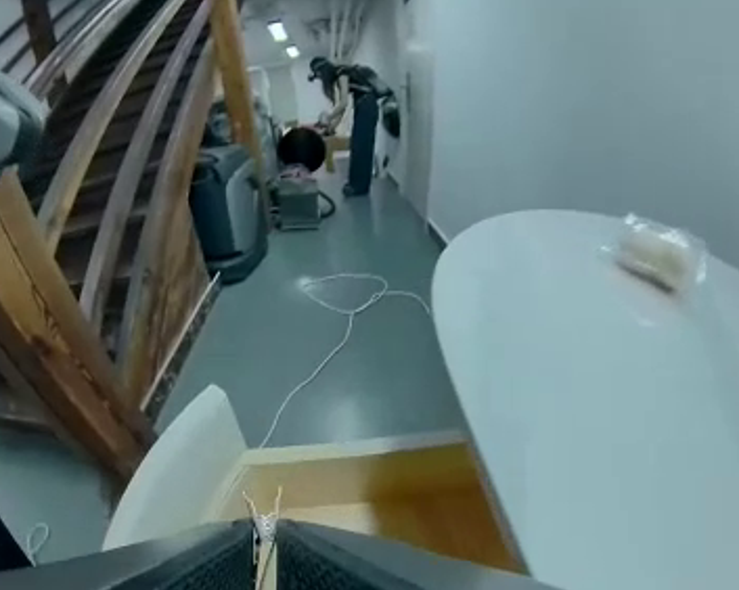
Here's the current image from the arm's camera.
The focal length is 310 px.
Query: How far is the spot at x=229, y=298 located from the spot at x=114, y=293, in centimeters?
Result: I get 74.2cm.
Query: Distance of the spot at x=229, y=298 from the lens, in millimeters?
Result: I'd estimate 1601mm.
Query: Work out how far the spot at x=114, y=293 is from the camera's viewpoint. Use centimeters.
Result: Around 86.9cm.
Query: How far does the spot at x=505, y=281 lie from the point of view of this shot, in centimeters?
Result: Roughly 22.7cm.
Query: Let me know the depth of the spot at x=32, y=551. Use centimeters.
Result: 37.1cm, roughly.
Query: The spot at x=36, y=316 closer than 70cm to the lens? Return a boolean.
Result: true
